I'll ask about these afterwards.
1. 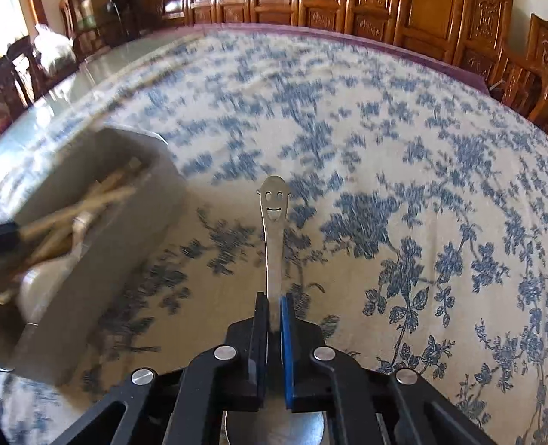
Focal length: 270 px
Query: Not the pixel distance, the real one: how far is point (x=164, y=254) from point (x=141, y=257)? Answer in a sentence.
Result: The segment joining point (x=164, y=254) and point (x=141, y=257) has a length of 1.8 cm.
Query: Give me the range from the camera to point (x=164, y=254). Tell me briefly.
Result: The z-distance from the camera to point (x=164, y=254) is 18.3 cm.
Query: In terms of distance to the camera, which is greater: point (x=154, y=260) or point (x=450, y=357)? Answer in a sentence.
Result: Depth comparison of point (x=154, y=260) and point (x=450, y=357): the farther is point (x=154, y=260).
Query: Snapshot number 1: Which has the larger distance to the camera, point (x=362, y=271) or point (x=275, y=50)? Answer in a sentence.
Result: When point (x=362, y=271) and point (x=275, y=50) are compared by camera distance, the farther is point (x=275, y=50).
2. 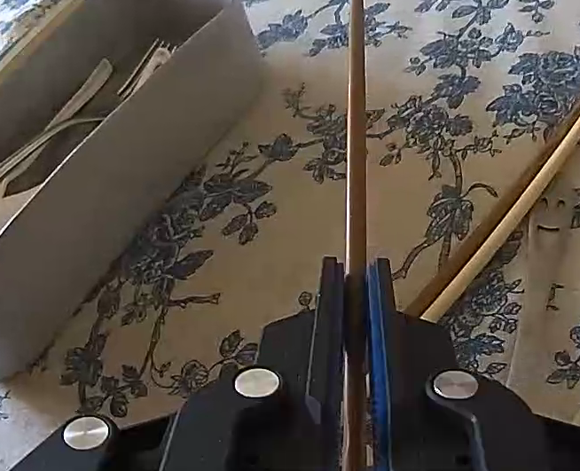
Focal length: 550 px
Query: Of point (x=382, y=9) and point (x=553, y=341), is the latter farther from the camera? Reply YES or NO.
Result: NO.
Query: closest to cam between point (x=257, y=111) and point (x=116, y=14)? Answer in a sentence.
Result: Checking point (x=257, y=111) against point (x=116, y=14), the one with less depth is point (x=257, y=111).
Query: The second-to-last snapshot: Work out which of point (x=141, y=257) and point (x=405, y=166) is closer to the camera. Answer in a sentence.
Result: Of point (x=141, y=257) and point (x=405, y=166), the lower depth value goes to point (x=141, y=257).
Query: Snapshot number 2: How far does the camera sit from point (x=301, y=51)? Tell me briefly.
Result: The scene depth at point (x=301, y=51) is 27.6 cm.
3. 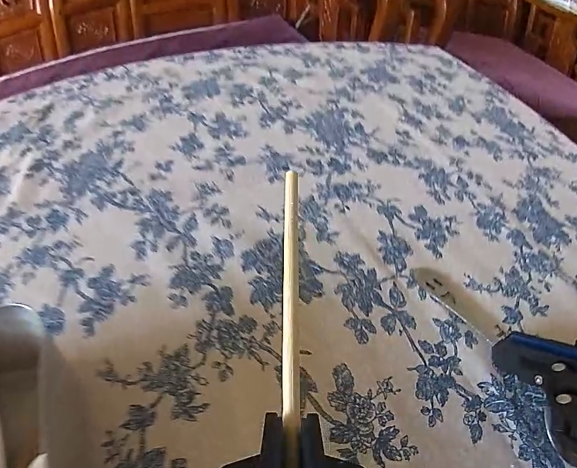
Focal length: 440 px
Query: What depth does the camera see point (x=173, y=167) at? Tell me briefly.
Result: The depth of point (x=173, y=167) is 36.2 cm.
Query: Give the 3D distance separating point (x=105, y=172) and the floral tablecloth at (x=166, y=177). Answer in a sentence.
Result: A straight line from point (x=105, y=172) to the floral tablecloth at (x=166, y=177) would be 6.2 cm long.
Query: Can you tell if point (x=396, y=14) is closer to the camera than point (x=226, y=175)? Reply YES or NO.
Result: NO.
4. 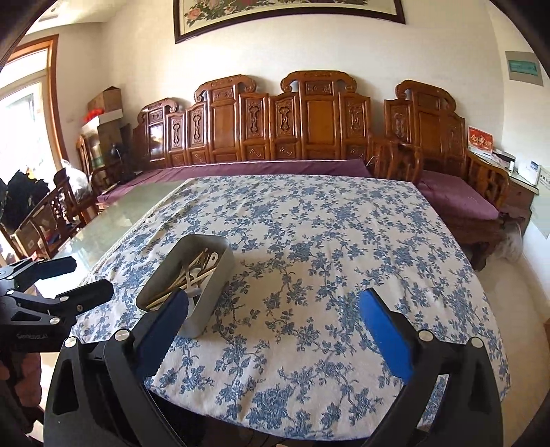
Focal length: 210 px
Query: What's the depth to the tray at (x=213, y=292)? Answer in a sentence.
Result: Relative to the camera, the tray at (x=213, y=292) sits at a depth of 34.0 cm.
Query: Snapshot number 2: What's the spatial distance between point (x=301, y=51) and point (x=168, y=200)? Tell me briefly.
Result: The 3D distance between point (x=301, y=51) and point (x=168, y=200) comes to 10.7 cm.
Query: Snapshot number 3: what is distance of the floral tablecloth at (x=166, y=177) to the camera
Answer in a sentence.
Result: Measured from the camera, the floral tablecloth at (x=166, y=177) is 35.0 cm away.
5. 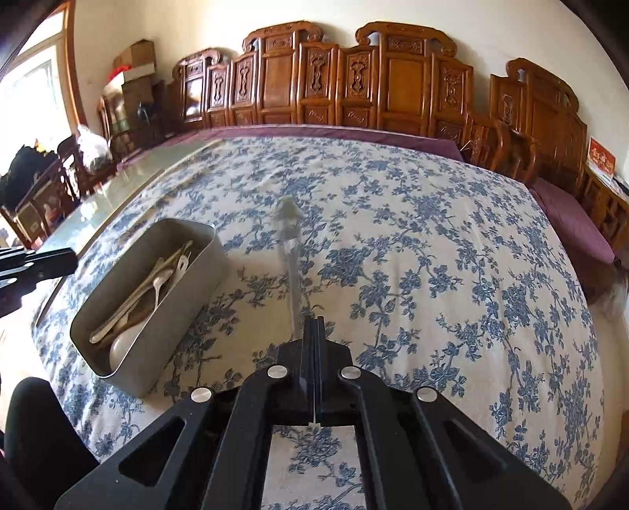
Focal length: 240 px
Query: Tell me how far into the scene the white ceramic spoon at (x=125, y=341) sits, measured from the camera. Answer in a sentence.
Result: The scene depth at the white ceramic spoon at (x=125, y=341) is 19.0 cm.
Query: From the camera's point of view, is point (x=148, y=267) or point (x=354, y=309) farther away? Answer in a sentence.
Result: Of the pair point (x=354, y=309) and point (x=148, y=267), the one farther out is point (x=148, y=267).
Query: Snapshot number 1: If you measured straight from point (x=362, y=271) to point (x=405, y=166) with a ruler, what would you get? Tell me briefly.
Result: Point (x=362, y=271) and point (x=405, y=166) are 12.7 cm apart.
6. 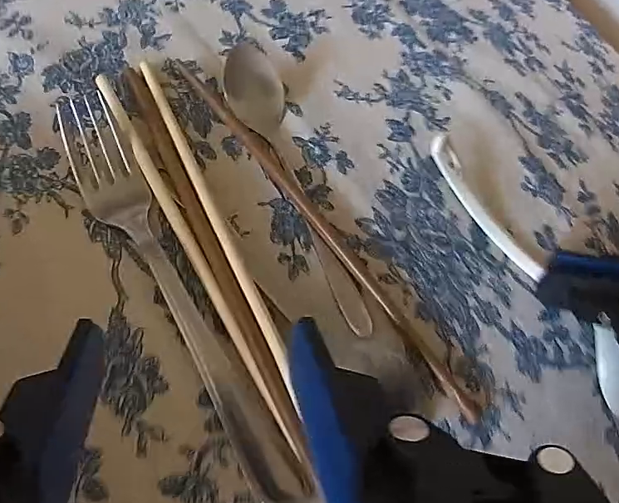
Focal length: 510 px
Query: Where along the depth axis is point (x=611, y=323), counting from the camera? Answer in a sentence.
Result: In this image, the depth of point (x=611, y=323) is roughly 18.3 cm.
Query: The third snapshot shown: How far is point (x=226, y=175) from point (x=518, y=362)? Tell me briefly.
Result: The estimated distance from point (x=518, y=362) to point (x=226, y=175) is 25.4 cm.
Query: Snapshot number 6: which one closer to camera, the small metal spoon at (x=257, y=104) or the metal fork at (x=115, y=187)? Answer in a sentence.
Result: Weighing the small metal spoon at (x=257, y=104) against the metal fork at (x=115, y=187) for camera distance, the nearer is the metal fork.
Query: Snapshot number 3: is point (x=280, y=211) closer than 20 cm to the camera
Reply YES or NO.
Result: NO.
